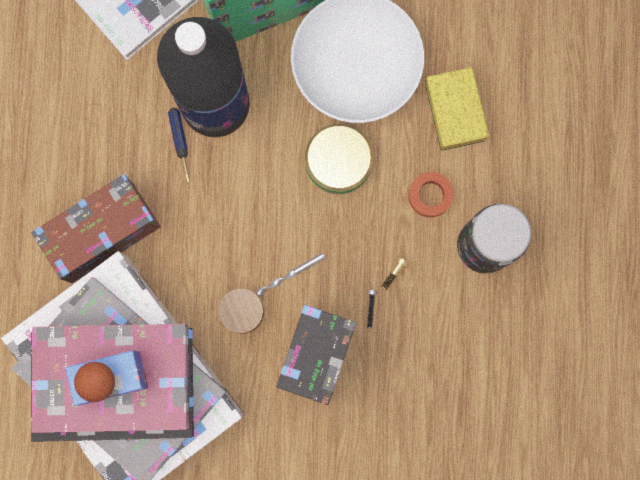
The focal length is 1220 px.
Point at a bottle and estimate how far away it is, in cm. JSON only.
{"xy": [204, 75], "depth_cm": 128.7}
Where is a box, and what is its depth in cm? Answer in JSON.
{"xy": [316, 355], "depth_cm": 134.9}
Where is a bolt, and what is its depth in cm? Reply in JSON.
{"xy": [395, 272], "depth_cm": 151.1}
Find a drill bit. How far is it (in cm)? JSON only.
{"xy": [293, 273], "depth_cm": 151.8}
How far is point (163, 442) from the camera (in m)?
1.401
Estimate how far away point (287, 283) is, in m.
1.523
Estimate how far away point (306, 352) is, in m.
1.349
